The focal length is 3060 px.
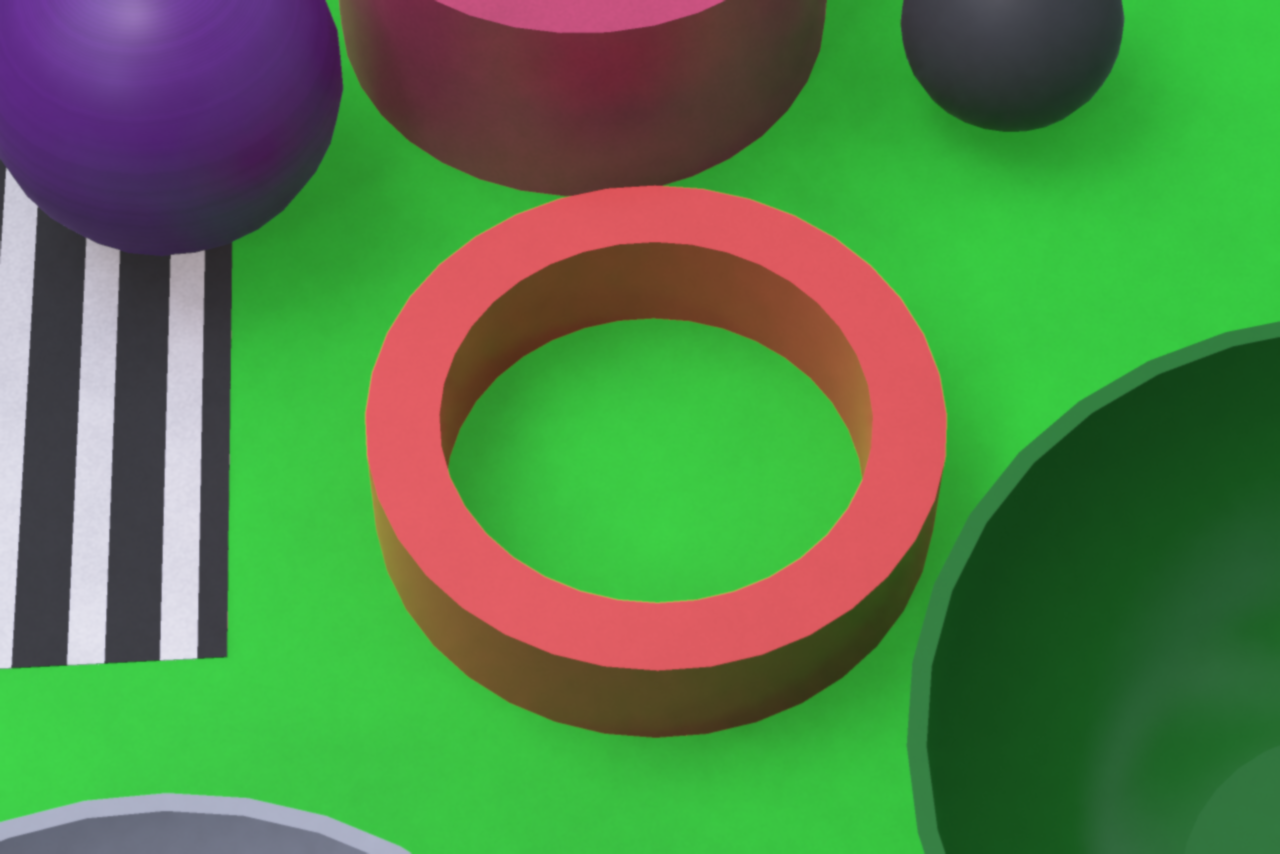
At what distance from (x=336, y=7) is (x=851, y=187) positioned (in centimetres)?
11.2

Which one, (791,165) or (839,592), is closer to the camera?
(839,592)

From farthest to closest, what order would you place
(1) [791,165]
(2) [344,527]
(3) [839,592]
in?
1. (1) [791,165]
2. (2) [344,527]
3. (3) [839,592]

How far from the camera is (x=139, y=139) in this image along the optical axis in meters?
0.536

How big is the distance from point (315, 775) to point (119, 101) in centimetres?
12.2

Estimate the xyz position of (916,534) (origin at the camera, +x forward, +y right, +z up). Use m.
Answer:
(0.523, 0.047, -0.018)

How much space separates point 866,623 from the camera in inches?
20.71

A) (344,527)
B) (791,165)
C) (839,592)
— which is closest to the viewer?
(839,592)

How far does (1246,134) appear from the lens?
0.603m

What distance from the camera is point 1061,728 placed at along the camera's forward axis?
1.672 feet

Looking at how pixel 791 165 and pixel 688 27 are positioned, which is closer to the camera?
pixel 688 27

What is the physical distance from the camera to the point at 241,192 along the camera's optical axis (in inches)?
21.61

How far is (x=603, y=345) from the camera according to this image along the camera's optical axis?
0.574 meters

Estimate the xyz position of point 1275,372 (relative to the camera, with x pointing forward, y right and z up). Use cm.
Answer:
(51.0, 10.6, 0.9)

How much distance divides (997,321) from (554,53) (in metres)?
0.098

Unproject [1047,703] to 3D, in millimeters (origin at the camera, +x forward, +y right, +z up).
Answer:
(508, 68, -46)

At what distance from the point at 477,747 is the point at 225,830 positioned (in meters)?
0.065

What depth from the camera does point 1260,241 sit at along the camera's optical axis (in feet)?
1.931

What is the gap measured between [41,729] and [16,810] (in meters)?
0.016

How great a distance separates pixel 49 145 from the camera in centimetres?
54.1

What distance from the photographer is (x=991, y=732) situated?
49.5cm

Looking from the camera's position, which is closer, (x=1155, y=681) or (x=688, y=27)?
(x=1155, y=681)

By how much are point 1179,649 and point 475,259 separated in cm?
14.3
